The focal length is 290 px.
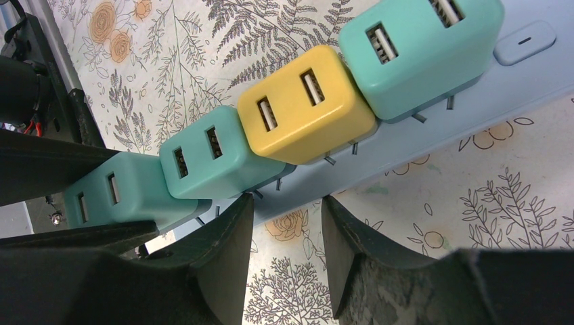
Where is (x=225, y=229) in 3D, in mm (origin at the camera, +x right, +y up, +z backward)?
(-21, -21, -97)

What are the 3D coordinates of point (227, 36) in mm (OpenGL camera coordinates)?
(-43, 90, -203)

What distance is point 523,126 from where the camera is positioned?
127 mm

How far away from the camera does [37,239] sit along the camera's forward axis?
0.087 meters

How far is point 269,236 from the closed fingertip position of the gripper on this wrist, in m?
0.040

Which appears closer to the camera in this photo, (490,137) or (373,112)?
(373,112)

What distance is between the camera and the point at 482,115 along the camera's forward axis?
0.365ft

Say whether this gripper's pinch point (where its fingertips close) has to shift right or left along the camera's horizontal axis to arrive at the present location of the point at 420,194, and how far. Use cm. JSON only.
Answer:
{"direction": "right", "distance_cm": 6.5}

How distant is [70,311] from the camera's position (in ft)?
0.099

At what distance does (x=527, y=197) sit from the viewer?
125mm

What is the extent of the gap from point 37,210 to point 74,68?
0.147 metres

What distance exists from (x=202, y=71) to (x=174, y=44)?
4.0cm

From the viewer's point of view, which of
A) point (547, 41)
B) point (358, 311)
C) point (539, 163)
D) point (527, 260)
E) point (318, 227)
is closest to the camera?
point (527, 260)

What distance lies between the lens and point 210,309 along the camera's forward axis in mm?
66

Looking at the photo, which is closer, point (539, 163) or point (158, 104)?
point (539, 163)

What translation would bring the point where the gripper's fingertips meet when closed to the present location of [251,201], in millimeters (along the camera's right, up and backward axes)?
(-17, 2, 16)

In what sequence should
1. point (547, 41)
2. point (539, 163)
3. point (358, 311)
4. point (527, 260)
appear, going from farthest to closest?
1. point (539, 163)
2. point (547, 41)
3. point (358, 311)
4. point (527, 260)

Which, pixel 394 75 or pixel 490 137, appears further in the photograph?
pixel 490 137

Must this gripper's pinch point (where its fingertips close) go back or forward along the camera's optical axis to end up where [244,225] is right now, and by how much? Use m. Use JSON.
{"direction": "back", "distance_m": 0.037}

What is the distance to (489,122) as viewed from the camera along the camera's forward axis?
111 mm

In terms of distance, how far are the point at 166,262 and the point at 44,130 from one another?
12.18 inches

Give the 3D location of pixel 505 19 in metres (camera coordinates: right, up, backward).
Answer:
(0.081, 0.055, -0.109)

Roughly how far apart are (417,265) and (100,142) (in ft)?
0.919

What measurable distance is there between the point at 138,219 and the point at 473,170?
146 millimetres

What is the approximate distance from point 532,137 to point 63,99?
0.359 m

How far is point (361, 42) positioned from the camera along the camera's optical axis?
86mm

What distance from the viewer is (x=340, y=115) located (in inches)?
3.54
